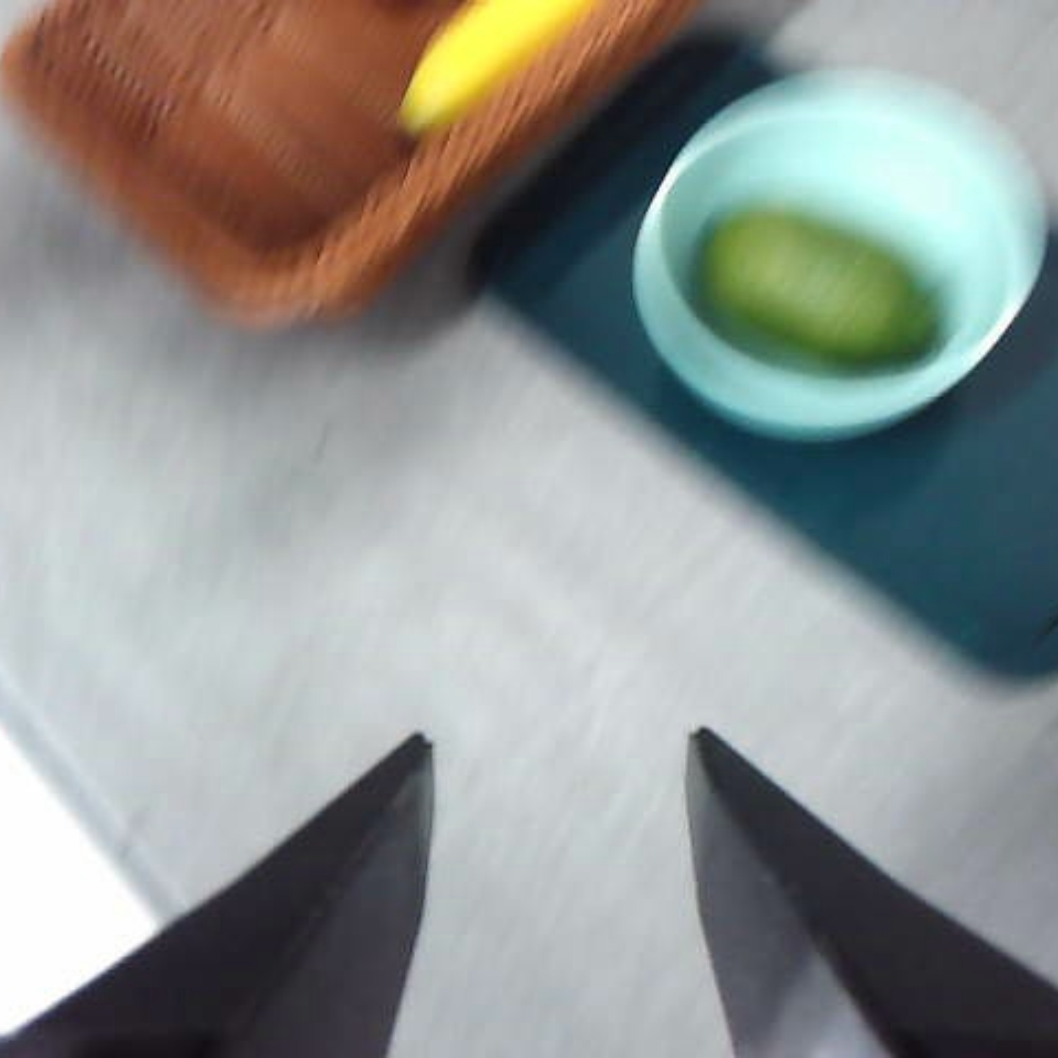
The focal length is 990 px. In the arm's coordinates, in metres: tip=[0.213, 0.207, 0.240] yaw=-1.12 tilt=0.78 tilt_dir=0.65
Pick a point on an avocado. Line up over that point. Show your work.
Avocado: at (818, 289)
Going straight down, the gripper lands at: (676, 868)
Offset right in the image ≈ 0.055 m
Offset up in the image ≈ 0.176 m
Image right, in the arm's axes = (cos(yaw), sin(yaw)) = (cos(-1.12), sin(-1.12)) = (0.436, -0.900)
Image up, in the arm's axes = (-sin(yaw), cos(yaw)) = (0.900, 0.436)
Move = offset right × image right + offset up × image up = 0.055 × (0.436, -0.900) + 0.176 × (0.900, 0.436) = (0.182, 0.027) m
Goal = tip + move = (0.213, 0.207) + (0.182, 0.027) = (0.395, 0.234) m
Length of the move = √(0.182² + 0.027²) = 0.184 m
Lined up before moving (within 0.02 m)? 0.184 ≥ 0.02, so no
